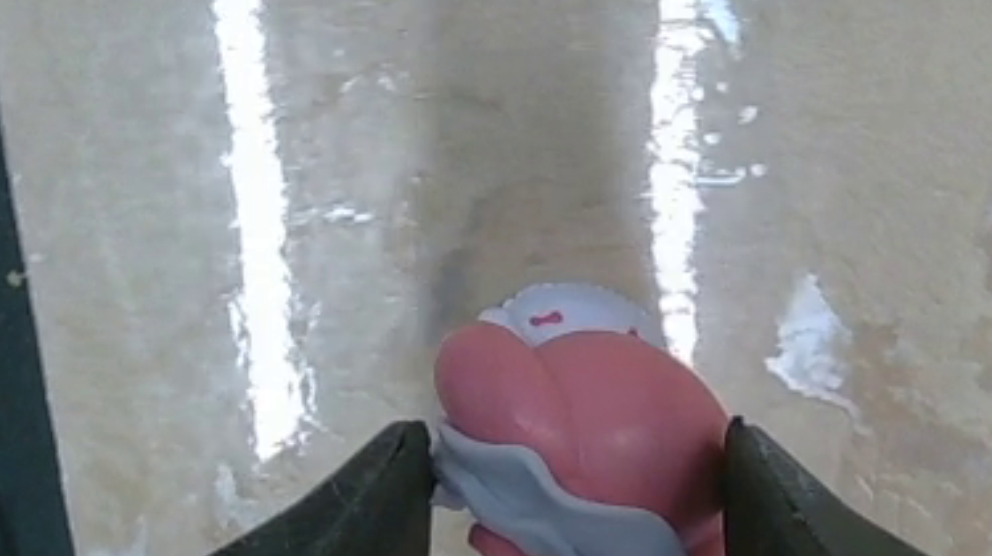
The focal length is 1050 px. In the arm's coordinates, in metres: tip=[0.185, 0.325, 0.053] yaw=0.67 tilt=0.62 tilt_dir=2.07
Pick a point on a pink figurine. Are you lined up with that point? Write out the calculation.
Pink figurine: pixel (580, 438)
Going straight down, the gripper lands at: (577, 445)
Error right in the image ≈ -0.001 m
Error up in the image ≈ 0.006 m
Image right, in the arm's axes = (cos(yaw), sin(yaw)) = (cos(0.67), sin(0.67)) = (0.784, 0.621)
Image up, in the arm's axes = (-sin(yaw), cos(yaw)) = (-0.621, 0.784)
Move = error right * image right + error up * image up = -0.001 * (0.784, 0.621) + 0.006 * (-0.621, 0.784) = (-0.005, 0.004) m
New position = tip + move = (0.185, 0.325) + (-0.005, 0.004) = (0.180, 0.329) m
Distance to move = sqrt((-0.005)^2 + 0.004^2) = 0.006 m
Lined up (within 0.02 m)? 0.006 < 0.02, so yes
